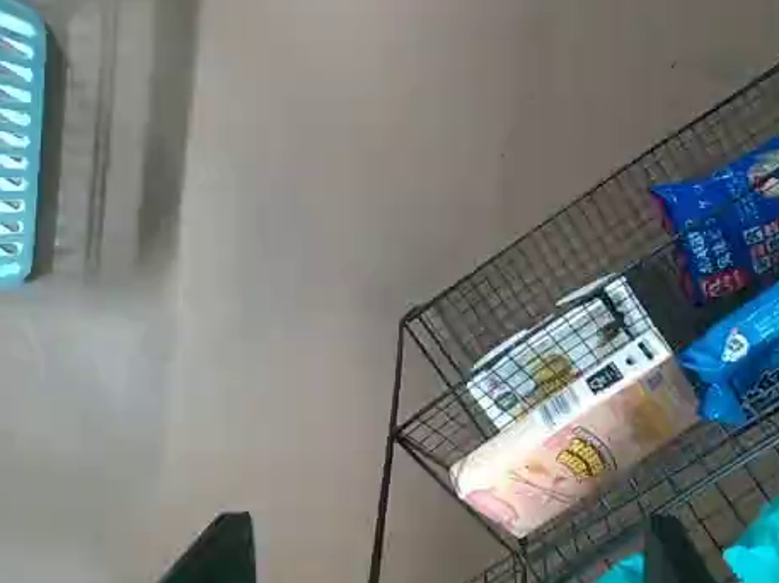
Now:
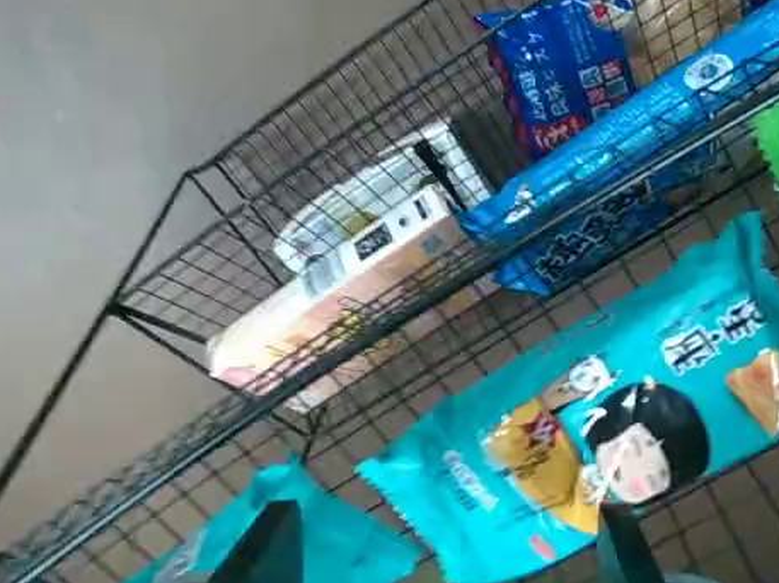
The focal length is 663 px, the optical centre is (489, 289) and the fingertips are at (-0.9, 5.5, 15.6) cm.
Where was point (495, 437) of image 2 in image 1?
out of view
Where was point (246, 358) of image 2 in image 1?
[488, 482]
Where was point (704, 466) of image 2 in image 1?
out of view
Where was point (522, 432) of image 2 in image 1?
out of view
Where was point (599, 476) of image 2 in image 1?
out of view
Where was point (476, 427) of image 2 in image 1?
out of view
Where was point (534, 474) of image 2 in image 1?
out of view
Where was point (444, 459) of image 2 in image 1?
out of view
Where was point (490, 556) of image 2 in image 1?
out of view
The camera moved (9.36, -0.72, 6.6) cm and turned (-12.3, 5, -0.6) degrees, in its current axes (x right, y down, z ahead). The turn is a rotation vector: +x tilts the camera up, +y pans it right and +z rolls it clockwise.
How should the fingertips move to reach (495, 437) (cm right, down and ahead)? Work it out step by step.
Match in image 1: out of view, so can't triangulate
Estimated depth ≈ 16.1 cm
Right of the camera = (x - centre x) * depth / focal length = (495 - 489) * 16.1 / 663 = 0.1 cm
Down from the camera = (y - centre y) * depth / focal length = (437 - 289) * 16.1 / 663 = 3.6 cm
Offset = (right, down, depth) - fingertips = (0.1, 3.6, 16.1) - (-0.9, 5.5, 15.6) = (1.0, -1.9, 0.5) cm
Between the fingers? maybe
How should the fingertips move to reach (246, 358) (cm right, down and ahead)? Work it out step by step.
Match in image 1: (488, 482)
Lens distortion: small
With the camera's turn undone = (488, 482) rotated by (12.3, -5, 0.6) degrees = (430, 335)
Shift in x = 430 - 246 = 184 px
Pixels from centre = 430 - 489 = -59 px
Depth = (focal length * move right - pixels from centre * move ahead) / shift = (663 * 9.36 - (-59) * 6.6) / 184 = (6205.68 - (-389.4)) / 184 = 6595.08 / 184 = 35.8 cm
Right of the camera ≈ -13.3 cm
Down from the camera ≈ 3.8 cm
Offset = (right, down, depth) - fingertips = (-13.3, 3.8, 35.8) - (-0.9, 5.5, 15.6) = (-12.4, -1.7, 20.2) cm
Between the fingers? no
